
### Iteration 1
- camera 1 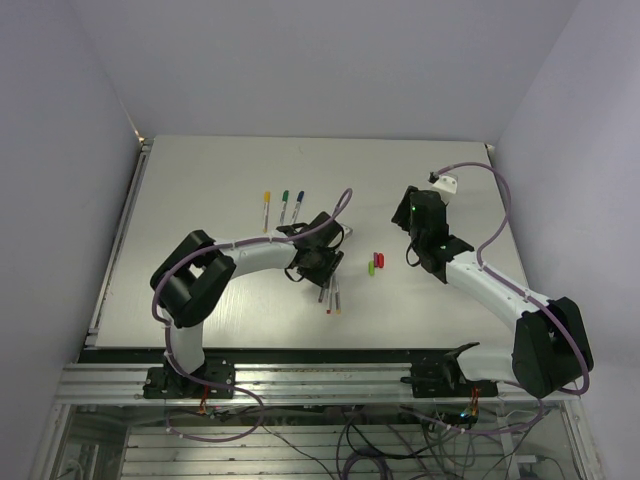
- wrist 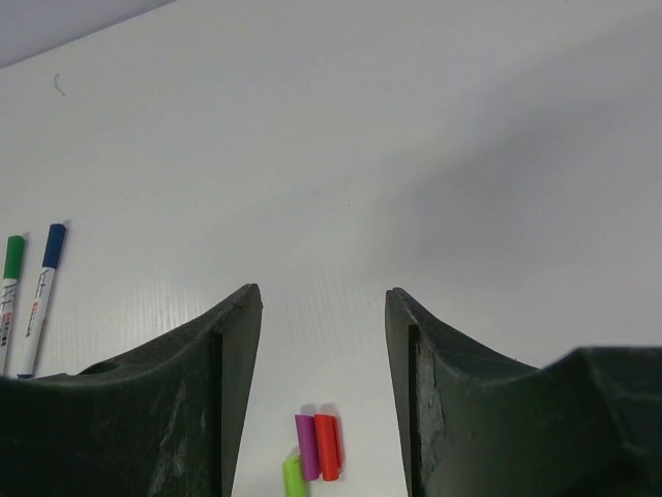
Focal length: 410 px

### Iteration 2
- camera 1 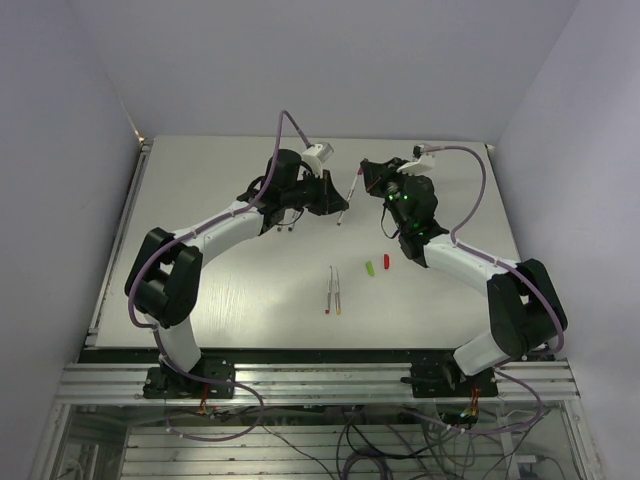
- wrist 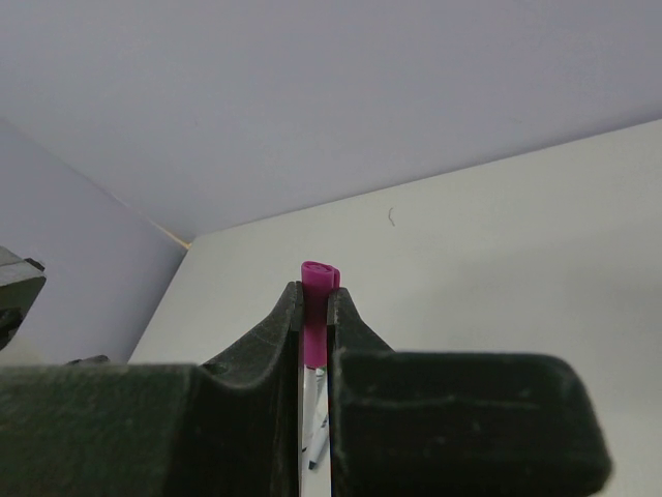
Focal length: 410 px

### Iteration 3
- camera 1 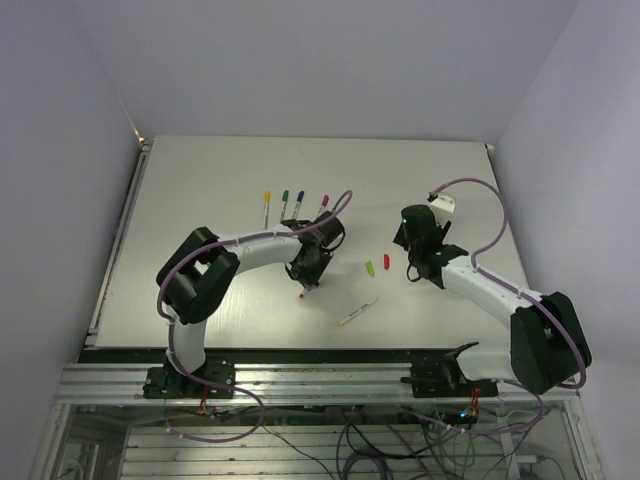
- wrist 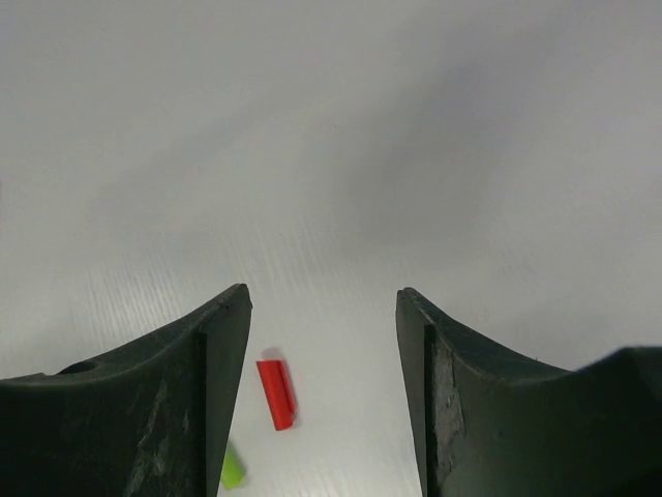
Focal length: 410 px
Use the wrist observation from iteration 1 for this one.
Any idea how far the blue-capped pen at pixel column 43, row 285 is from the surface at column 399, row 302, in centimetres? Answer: 37.2
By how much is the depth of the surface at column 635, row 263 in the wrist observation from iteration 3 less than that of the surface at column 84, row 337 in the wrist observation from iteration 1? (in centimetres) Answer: 11.2
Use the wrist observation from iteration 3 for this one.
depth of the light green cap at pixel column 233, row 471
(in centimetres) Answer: 23.7
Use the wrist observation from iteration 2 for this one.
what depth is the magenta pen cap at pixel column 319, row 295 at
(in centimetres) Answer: 14.8
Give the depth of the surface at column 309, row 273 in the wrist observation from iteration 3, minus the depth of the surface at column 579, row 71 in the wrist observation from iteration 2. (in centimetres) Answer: -13.4
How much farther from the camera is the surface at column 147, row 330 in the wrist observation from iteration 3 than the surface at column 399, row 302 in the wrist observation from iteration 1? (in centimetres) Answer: 13.8
